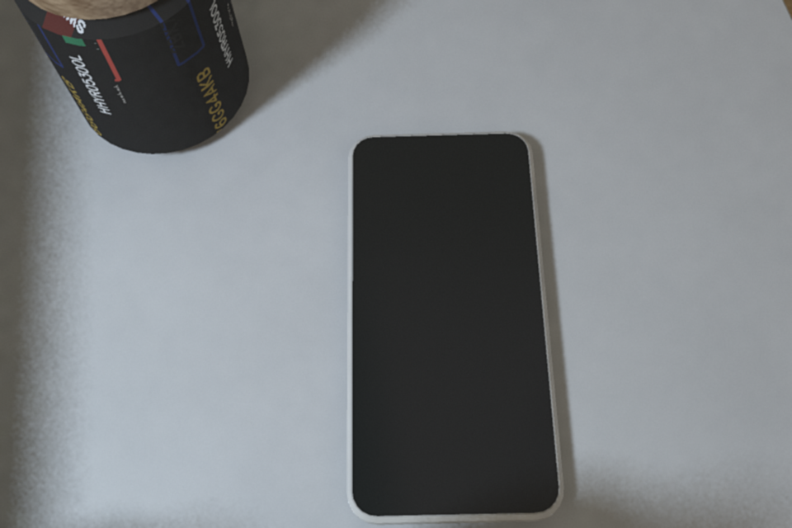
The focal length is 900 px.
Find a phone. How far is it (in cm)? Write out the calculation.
Location: (448, 333)
Opposite edges: (347, 330), (547, 325)
Size in the image = √((547 - 347)² + (330 - 325)²) = 200 px
Physical size ≈ 7.6 cm
Distance from the camera = focal length × physical size / size in the image = 900 × 7.6 / 200 = 34.2 cm
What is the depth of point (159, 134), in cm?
36.6
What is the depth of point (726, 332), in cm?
34.8
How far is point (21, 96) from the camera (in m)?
0.400
